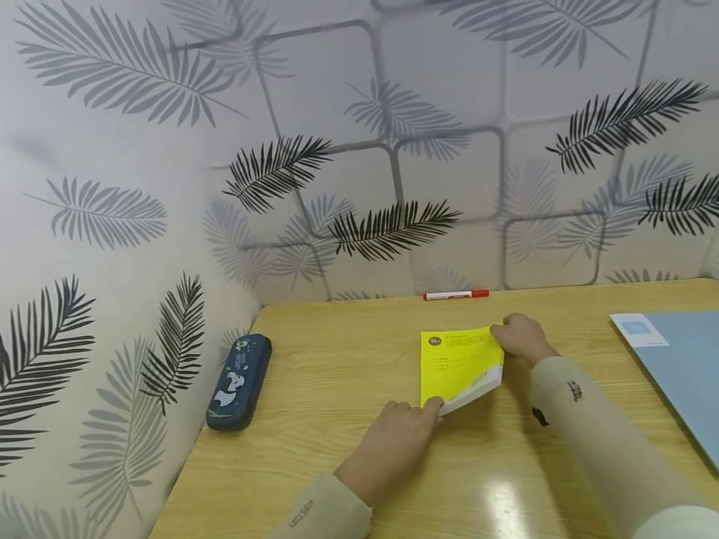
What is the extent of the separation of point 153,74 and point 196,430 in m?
0.641

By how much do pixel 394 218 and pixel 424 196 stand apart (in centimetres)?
7.8

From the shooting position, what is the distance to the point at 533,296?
0.808m

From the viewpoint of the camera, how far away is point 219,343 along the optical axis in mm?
791

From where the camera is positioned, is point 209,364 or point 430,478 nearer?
point 430,478

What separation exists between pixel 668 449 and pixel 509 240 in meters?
0.449

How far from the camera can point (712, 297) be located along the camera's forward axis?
710 millimetres

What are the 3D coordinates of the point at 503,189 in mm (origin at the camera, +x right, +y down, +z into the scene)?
(272, -167, 714)

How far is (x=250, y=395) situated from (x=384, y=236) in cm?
42.0

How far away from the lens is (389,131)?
0.669 meters

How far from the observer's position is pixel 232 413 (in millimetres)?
667

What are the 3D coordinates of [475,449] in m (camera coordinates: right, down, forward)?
(0.173, 0.295, 0.565)

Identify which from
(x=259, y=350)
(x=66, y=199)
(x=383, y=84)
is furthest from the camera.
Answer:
(x=259, y=350)

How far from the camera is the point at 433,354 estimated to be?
713mm

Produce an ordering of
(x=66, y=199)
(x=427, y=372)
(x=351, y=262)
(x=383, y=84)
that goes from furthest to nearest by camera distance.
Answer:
(x=351, y=262)
(x=427, y=372)
(x=383, y=84)
(x=66, y=199)

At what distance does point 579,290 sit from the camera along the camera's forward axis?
0.789 meters

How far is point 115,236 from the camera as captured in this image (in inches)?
22.44

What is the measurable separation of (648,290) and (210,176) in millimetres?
898

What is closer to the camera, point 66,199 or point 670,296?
point 66,199

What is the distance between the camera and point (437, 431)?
1.960 ft

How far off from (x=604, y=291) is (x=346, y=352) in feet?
1.803

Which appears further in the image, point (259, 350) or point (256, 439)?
point (259, 350)

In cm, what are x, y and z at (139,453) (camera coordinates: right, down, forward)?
(-30.4, 28.3, 55.4)
